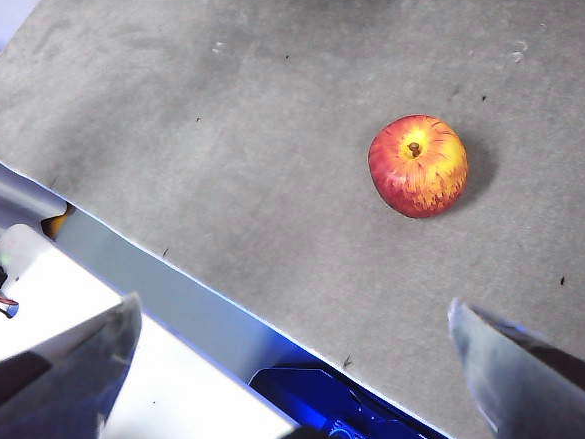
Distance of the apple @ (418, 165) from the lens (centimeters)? I'd say 31.1 centimeters.
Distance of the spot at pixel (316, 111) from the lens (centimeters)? I'd say 44.8 centimeters.
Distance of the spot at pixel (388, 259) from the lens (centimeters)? I'd say 36.3 centimeters.
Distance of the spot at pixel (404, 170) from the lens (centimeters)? I'd say 31.5 centimeters.
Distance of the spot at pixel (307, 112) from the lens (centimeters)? I'd say 45.2 centimeters.
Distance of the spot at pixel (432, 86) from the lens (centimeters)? I'd say 40.6 centimeters.
